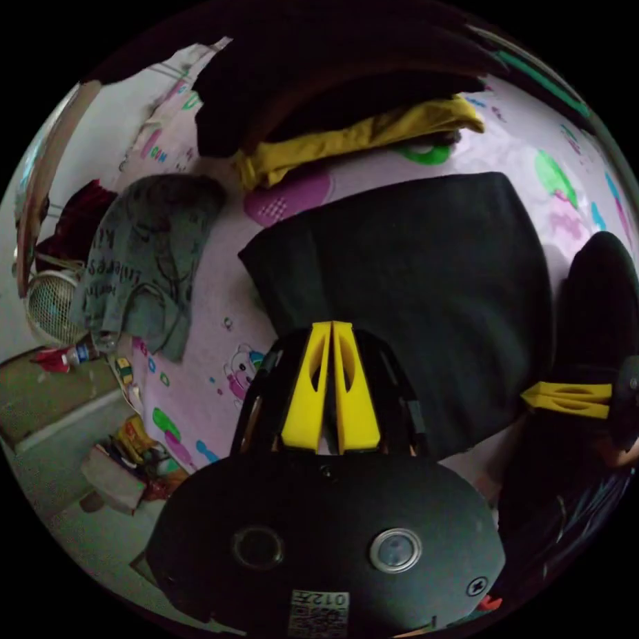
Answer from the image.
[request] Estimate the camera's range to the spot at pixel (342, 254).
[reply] Roughly 0.151 metres.
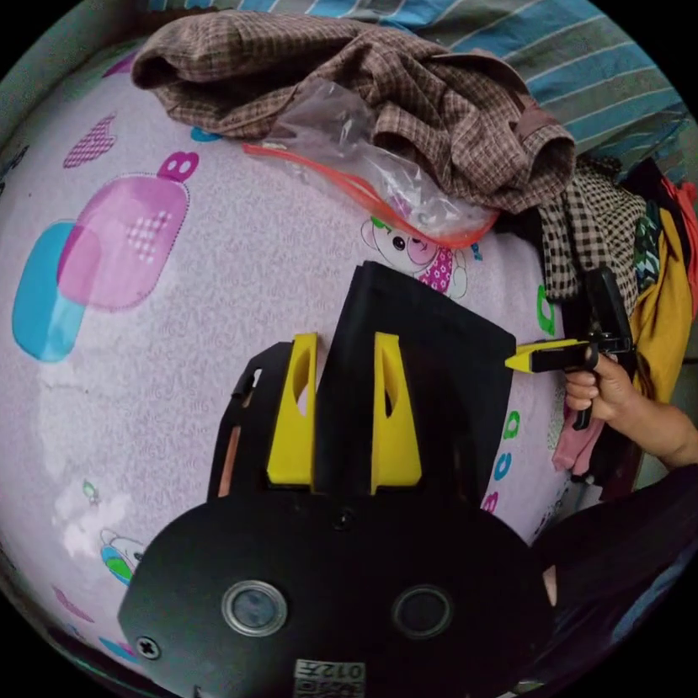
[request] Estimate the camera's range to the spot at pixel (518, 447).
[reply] Roughly 0.280 metres.
